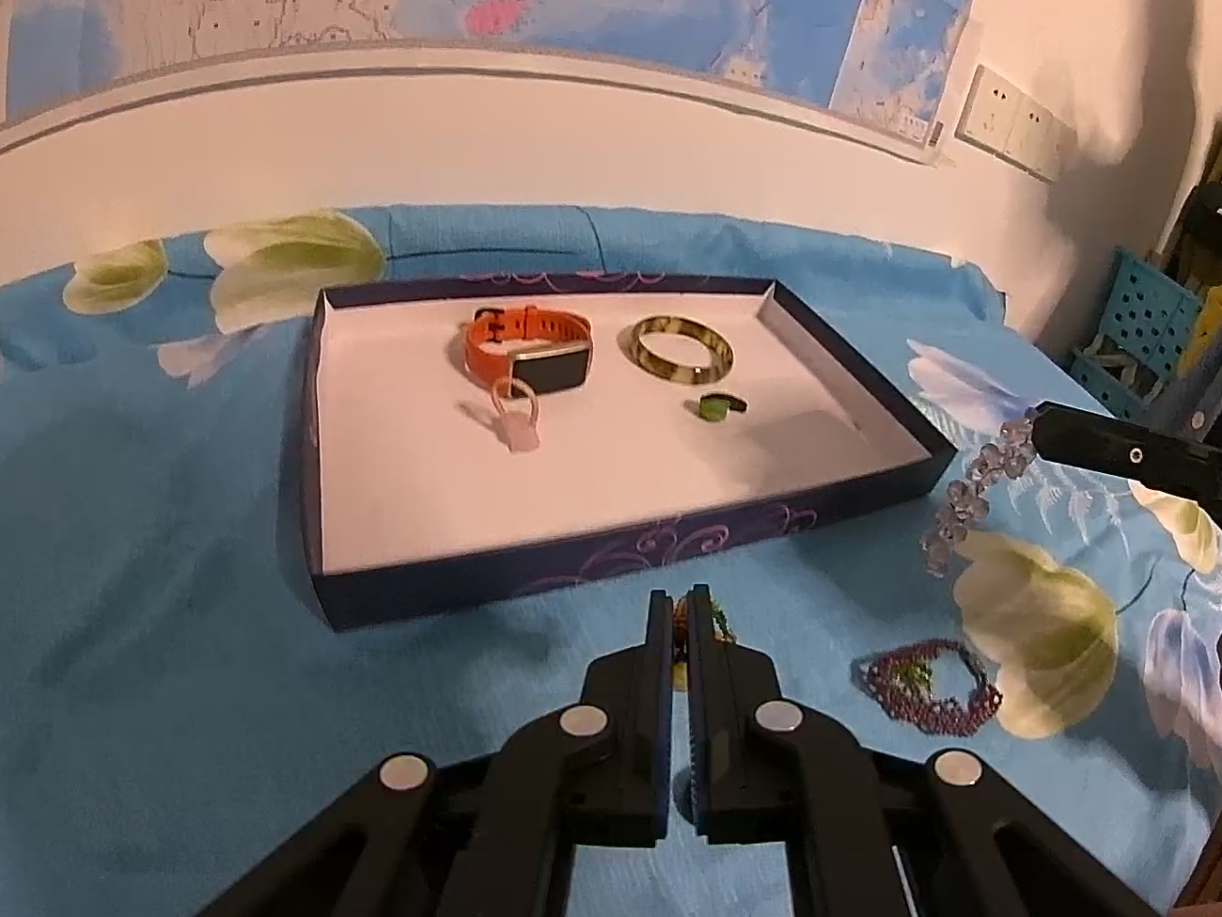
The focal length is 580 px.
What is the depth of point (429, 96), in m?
0.285
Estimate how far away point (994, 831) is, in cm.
5.1
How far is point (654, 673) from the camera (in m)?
0.093
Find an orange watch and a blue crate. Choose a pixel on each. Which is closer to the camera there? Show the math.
Orange watch: at (556, 366), depth ~ 27.0 cm
Blue crate: at (1151, 315), depth ~ 73.8 cm
Depths: 27.0 < 73.8
Closer: orange watch
